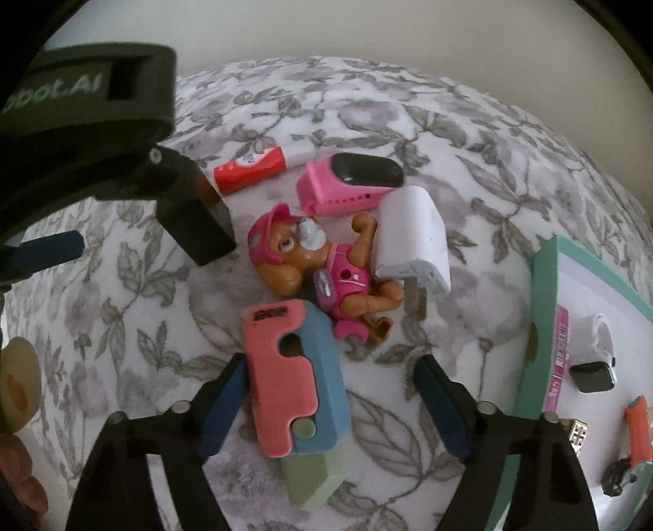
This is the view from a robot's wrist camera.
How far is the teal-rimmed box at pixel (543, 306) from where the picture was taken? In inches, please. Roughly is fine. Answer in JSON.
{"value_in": 4}

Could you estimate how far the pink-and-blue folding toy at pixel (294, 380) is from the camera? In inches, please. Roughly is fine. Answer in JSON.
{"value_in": 4}

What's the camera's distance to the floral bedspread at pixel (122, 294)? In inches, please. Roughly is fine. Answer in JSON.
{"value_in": 6}

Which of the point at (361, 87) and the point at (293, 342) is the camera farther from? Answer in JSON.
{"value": "point at (361, 87)"}

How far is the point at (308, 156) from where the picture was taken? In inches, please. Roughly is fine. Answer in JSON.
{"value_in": 7}

